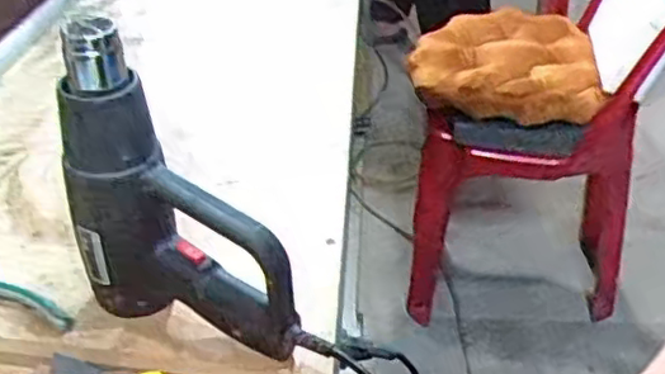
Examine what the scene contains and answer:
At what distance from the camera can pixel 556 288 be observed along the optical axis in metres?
1.84

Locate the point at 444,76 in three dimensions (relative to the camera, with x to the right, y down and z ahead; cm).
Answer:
(20.7, -20.3, 151.3)

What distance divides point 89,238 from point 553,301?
4.637 ft

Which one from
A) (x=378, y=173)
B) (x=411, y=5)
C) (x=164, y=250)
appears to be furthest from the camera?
(x=411, y=5)

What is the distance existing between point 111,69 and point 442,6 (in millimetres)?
2476

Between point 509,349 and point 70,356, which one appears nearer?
point 70,356

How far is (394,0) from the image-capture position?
8.361 feet

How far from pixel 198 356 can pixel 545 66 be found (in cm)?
111.5

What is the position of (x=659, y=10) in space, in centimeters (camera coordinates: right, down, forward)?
(64.2, -34.6, 161.0)

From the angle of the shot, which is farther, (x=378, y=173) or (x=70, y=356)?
(x=378, y=173)

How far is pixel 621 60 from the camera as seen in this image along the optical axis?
5.032 ft

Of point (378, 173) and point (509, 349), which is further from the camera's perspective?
point (378, 173)

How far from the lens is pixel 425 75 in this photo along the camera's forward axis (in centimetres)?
152.7

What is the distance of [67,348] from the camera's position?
0.60 meters

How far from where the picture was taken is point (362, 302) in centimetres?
175.1

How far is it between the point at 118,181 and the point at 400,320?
50.33 inches

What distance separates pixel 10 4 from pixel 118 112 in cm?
67.9

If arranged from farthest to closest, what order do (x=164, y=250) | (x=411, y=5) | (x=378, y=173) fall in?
(x=411, y=5)
(x=378, y=173)
(x=164, y=250)

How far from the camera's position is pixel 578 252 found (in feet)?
6.30

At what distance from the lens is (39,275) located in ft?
2.18

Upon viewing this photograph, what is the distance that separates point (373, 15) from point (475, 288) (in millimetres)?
1019

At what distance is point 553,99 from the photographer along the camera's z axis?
4.826 ft

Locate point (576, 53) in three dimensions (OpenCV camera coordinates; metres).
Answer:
(0.480, -0.262, 1.611)
